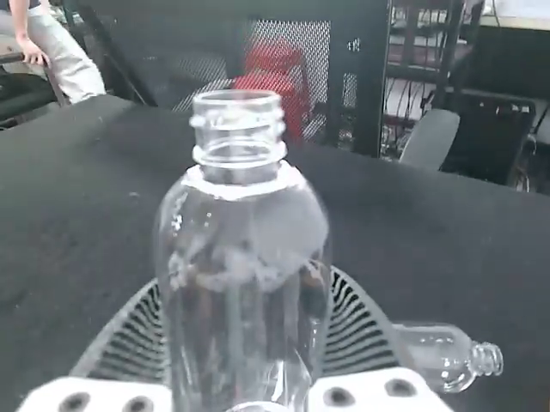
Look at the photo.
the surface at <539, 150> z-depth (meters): 1.711
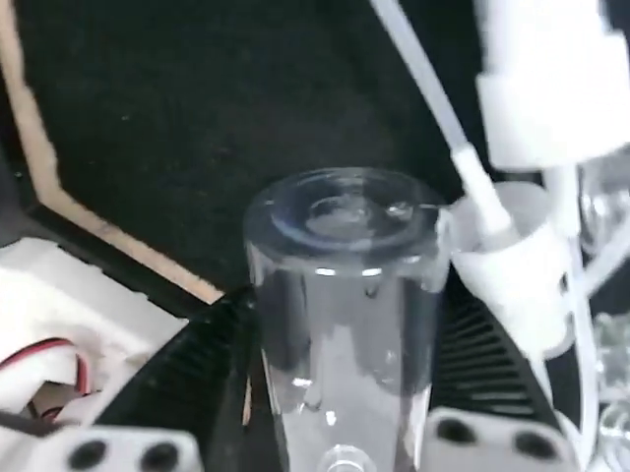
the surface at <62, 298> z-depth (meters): 0.129
